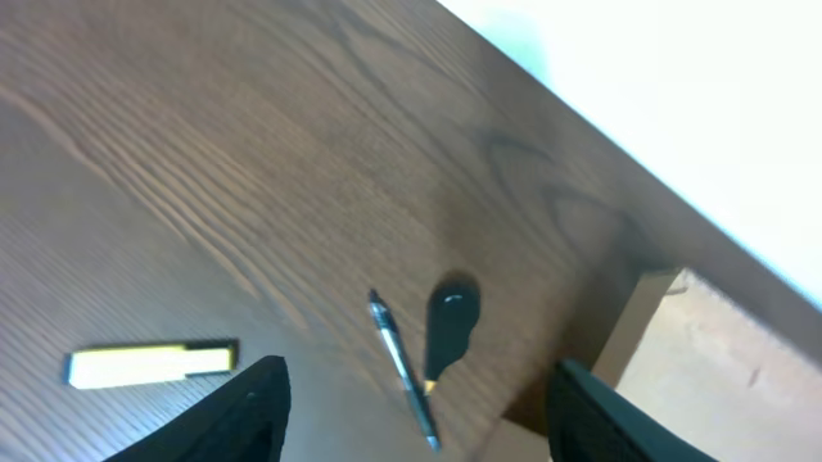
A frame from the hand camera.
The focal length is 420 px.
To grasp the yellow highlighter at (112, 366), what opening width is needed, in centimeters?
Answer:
2.7 centimeters
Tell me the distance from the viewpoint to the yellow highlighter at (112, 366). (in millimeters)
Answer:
306 millimeters
